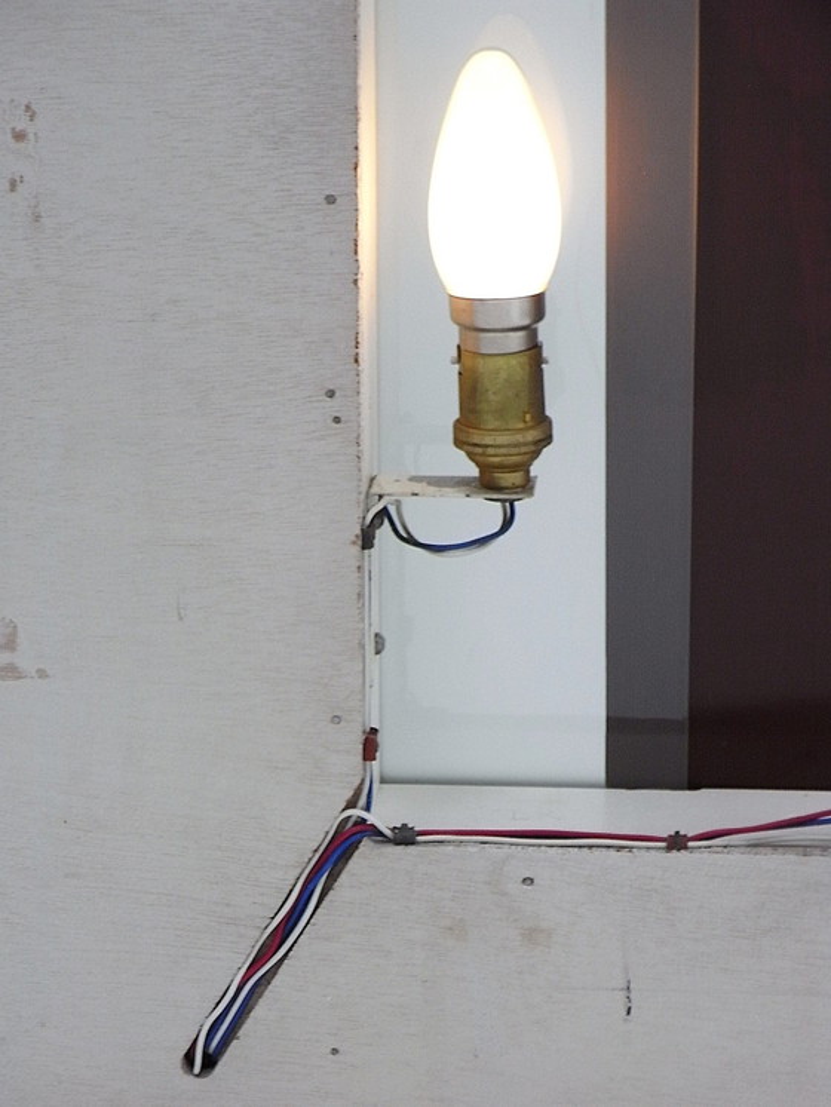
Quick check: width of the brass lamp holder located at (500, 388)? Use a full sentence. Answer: The span of the brass lamp holder located at (500, 388) from edge to edge is 3.2 centimeters.
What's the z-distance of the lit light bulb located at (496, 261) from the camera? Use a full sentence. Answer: The camera sees the lit light bulb located at (496, 261) at a depth of 81.7 centimeters.
